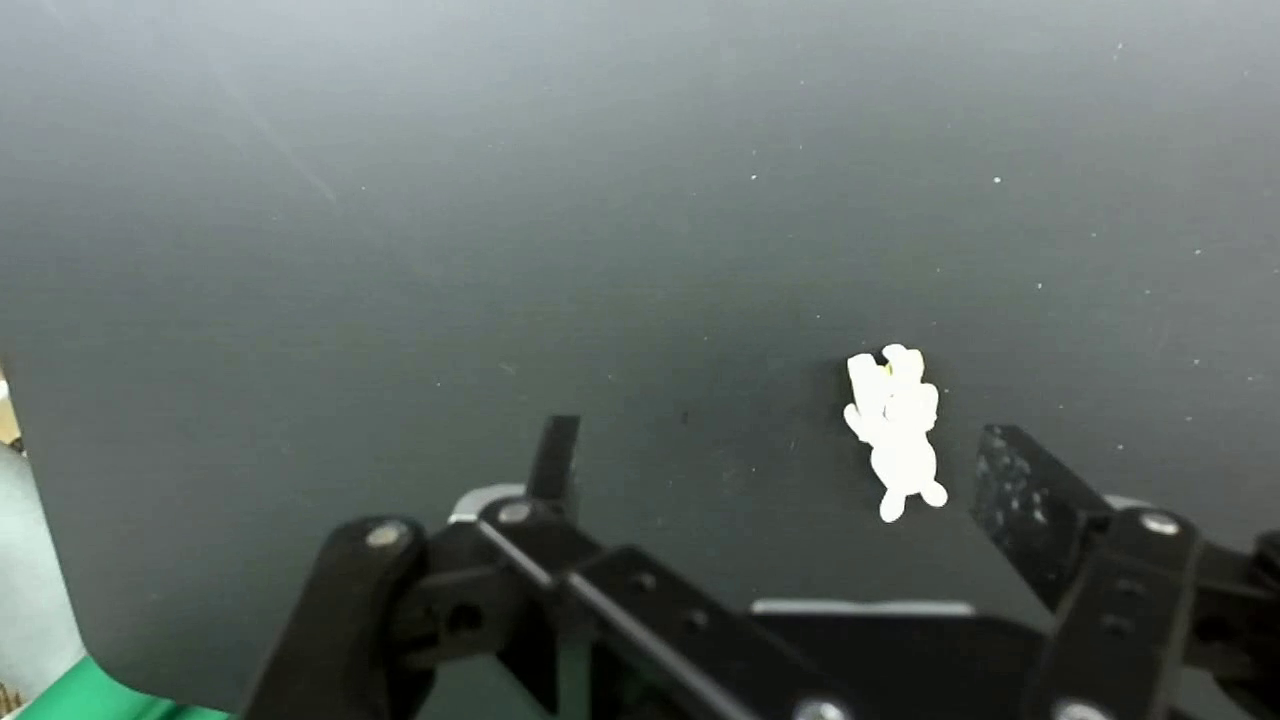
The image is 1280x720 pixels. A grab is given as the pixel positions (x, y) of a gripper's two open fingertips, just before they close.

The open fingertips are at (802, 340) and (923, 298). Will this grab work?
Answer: No

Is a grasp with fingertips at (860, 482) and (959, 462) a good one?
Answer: Yes

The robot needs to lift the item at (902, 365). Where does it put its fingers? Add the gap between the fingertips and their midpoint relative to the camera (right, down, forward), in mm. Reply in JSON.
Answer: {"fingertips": [[847, 446], [958, 417]], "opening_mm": 62, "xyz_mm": [146, 39, 416]}

